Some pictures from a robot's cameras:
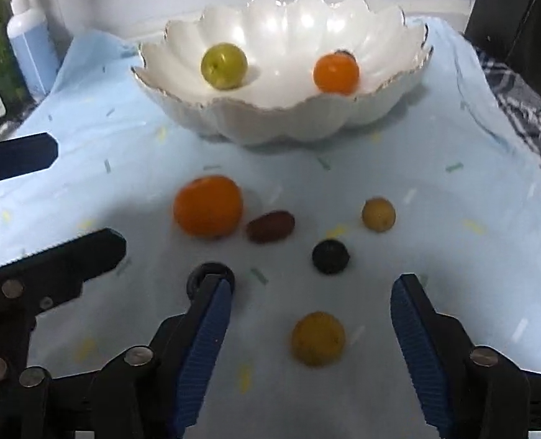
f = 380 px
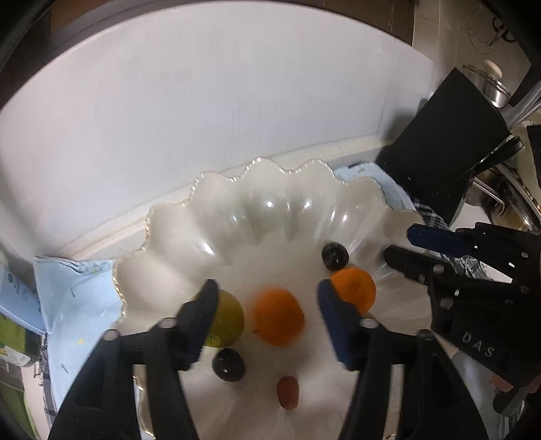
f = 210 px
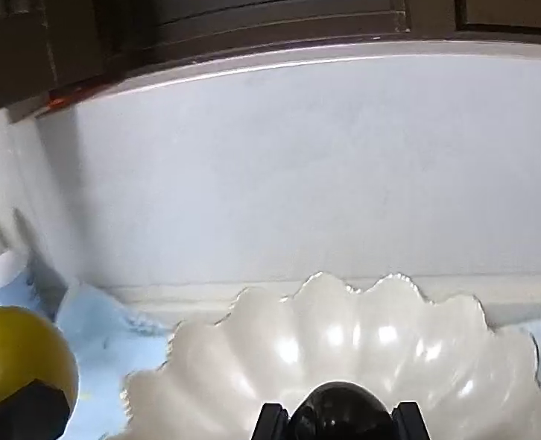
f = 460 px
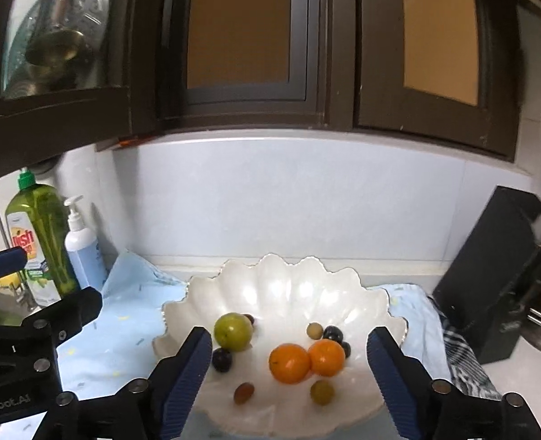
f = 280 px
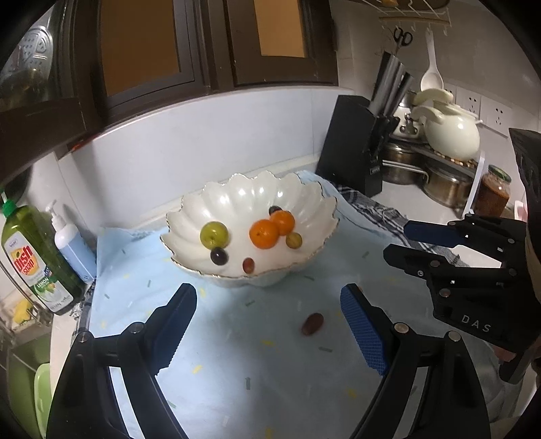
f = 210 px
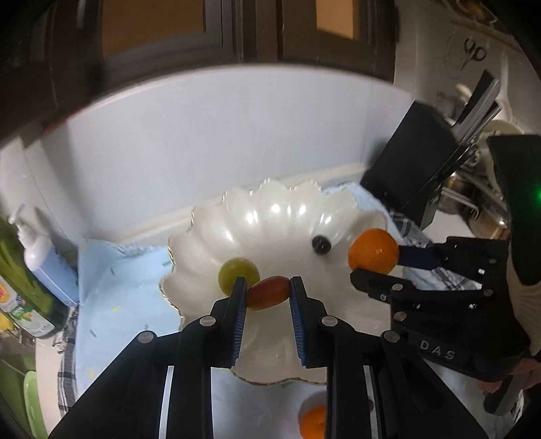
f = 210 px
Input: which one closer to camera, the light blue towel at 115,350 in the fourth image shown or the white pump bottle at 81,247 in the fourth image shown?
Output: the light blue towel
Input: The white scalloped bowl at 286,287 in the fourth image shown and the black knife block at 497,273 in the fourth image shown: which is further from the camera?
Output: the white scalloped bowl
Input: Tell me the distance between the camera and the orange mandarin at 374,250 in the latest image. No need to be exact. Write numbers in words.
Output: one hundred forty-three millimetres
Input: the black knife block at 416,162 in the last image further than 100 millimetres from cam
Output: yes
